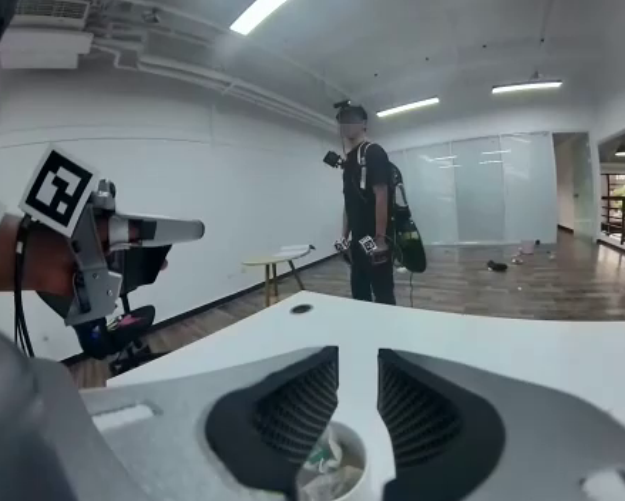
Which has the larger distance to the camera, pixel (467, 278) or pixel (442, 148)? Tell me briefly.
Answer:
Probably pixel (442, 148).
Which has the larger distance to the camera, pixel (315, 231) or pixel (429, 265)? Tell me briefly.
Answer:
Probably pixel (315, 231).
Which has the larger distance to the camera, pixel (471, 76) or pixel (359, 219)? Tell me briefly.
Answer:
Probably pixel (471, 76).
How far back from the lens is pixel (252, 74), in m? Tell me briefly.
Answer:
Roughly 2.57 metres from the viewpoint.
